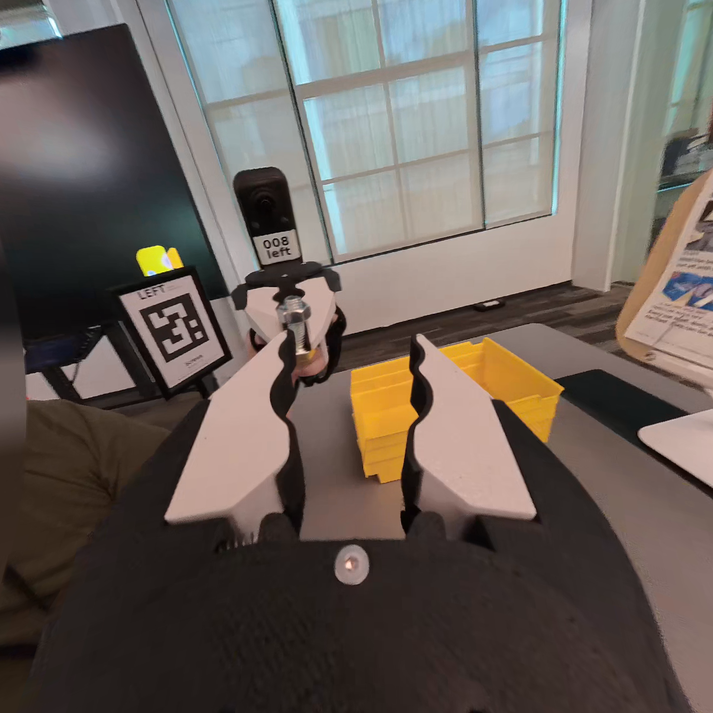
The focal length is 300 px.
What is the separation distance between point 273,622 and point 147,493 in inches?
1.59

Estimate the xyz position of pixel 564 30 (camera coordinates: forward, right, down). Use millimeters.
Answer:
(2409, 1676, -2628)

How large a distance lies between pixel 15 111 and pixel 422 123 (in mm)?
2607

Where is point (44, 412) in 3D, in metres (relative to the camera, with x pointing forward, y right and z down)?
(0.347, -0.361, 0.065)

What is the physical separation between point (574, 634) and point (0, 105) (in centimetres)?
189.3

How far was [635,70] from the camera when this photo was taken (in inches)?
86.83

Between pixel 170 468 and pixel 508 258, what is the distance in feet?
11.55

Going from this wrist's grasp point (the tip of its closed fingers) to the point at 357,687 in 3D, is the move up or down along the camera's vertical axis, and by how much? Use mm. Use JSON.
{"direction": "down", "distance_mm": 57}

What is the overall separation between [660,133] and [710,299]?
3434mm

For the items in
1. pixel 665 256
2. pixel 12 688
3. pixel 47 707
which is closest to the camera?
pixel 47 707

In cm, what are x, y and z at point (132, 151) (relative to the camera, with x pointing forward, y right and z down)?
(116.3, -87.1, -79.6)

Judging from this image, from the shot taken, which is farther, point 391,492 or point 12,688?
point 391,492

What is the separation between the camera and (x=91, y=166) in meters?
1.17

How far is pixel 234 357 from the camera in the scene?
2.80 meters

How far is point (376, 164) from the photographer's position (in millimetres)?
2660

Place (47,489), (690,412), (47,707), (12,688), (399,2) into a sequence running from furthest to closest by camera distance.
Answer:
(399,2) > (690,412) > (47,489) > (12,688) > (47,707)

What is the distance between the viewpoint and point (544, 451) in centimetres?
7.4

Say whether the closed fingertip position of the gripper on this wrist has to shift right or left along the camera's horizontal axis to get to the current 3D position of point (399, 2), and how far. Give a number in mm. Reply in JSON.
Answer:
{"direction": "right", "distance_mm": 327}

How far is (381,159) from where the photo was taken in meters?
2.65

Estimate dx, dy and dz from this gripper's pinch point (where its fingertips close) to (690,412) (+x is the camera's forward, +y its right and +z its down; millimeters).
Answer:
(304, 511, 100)

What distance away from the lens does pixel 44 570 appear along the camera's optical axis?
29.2cm

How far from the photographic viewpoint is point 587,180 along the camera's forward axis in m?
2.75

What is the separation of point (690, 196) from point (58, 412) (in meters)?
0.80

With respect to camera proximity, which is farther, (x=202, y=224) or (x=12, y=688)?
(x=202, y=224)

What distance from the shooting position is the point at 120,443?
15.03 inches

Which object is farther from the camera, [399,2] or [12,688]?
[399,2]

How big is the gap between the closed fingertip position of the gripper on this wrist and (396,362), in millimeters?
467
